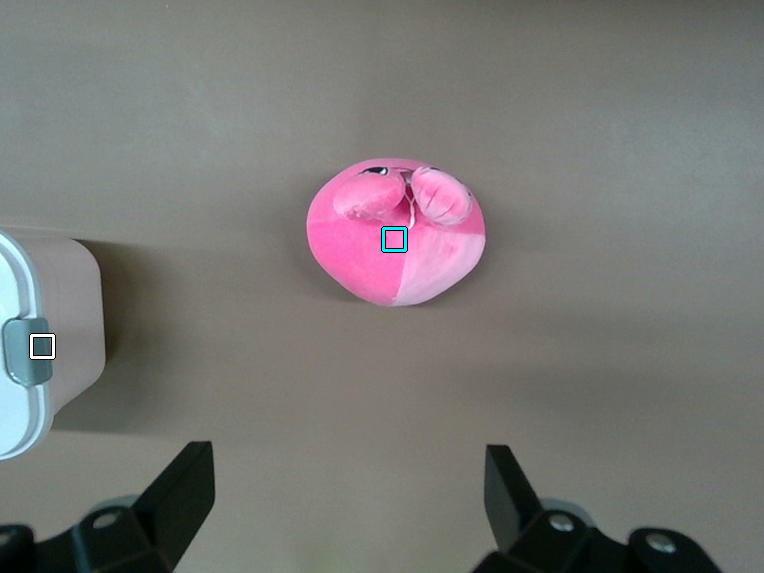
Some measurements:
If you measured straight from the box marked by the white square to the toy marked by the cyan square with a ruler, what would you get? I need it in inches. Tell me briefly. Best guess: 14.0 inches.
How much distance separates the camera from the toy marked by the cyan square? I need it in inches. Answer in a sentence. The camera is 16.1 inches from the toy marked by the cyan square.
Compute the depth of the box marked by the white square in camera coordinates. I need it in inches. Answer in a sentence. That's 17.4 inches.
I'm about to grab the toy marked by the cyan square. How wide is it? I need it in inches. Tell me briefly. Close to 6.4 inches.
